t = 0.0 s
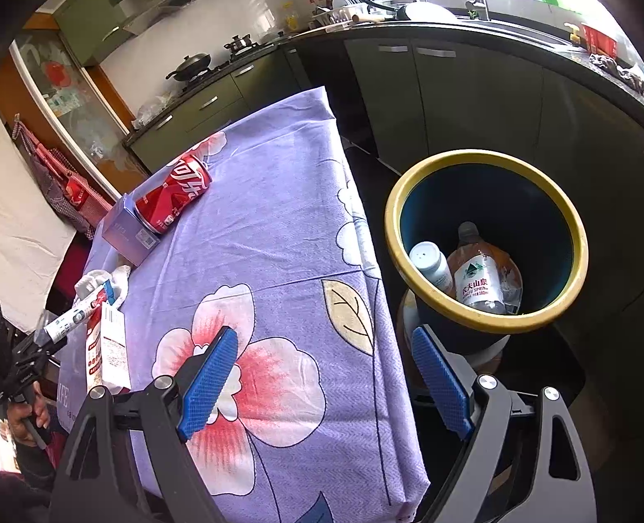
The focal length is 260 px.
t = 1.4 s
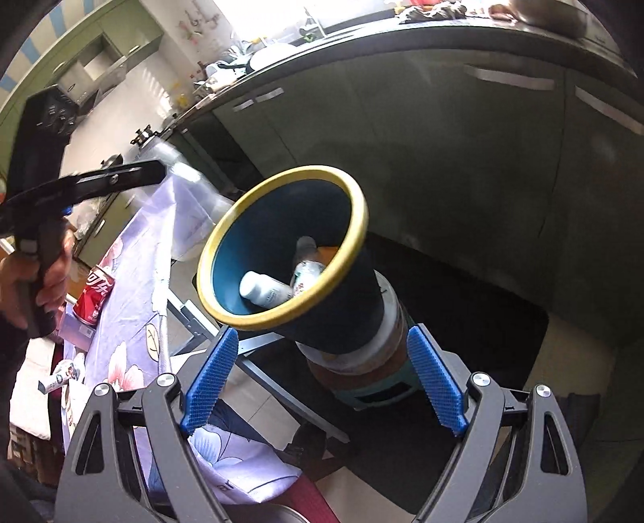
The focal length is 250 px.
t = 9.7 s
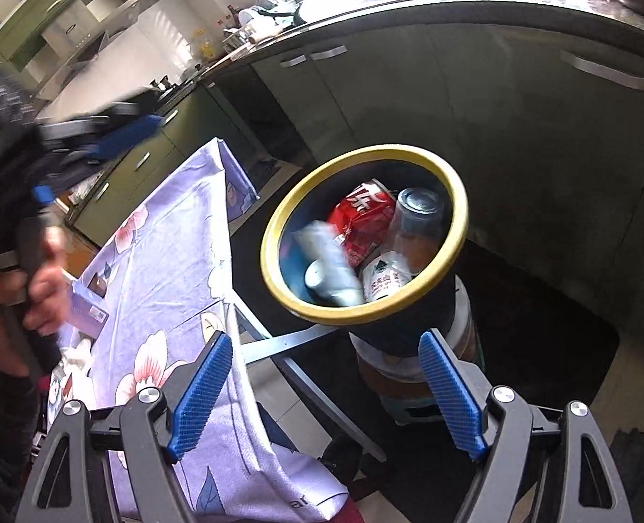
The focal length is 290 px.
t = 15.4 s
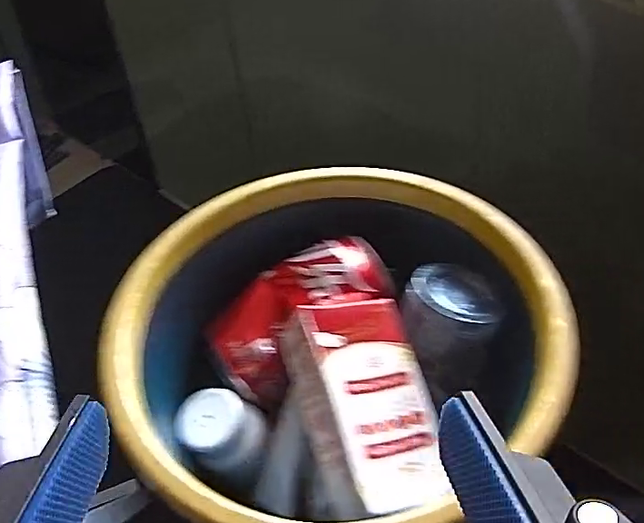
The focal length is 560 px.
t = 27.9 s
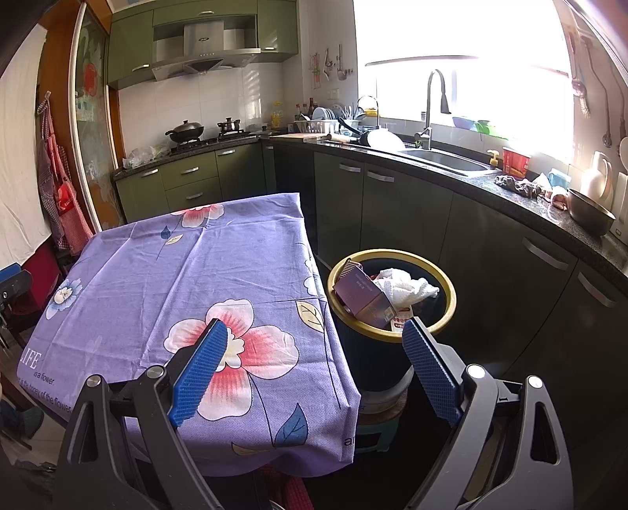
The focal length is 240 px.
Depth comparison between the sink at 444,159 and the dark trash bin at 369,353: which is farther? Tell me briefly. The sink is deeper.
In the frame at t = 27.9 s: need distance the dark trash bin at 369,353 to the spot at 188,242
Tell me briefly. About 425 mm, straight-line.
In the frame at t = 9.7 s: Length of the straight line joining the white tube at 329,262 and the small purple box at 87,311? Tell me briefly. Approximately 391 mm.
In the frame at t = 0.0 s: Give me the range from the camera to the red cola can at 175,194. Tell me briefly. It's about 288 mm away.
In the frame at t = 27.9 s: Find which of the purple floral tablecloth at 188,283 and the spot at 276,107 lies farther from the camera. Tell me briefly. The spot at 276,107 is deeper.
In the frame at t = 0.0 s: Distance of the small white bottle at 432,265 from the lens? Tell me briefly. Roughly 274 mm from the viewpoint.
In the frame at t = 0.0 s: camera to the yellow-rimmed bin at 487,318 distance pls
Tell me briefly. The depth is 163 mm.
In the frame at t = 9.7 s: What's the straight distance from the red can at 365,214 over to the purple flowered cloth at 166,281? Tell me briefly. I get 261 mm.
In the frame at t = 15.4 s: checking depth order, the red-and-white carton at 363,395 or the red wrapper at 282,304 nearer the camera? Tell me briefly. The red-and-white carton is nearer.
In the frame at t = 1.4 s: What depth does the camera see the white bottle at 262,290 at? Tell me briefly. The depth is 341 mm.
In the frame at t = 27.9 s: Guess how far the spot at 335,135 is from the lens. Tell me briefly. 1002 mm or so.
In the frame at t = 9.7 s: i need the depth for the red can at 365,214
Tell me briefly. Roughly 347 mm from the viewpoint.
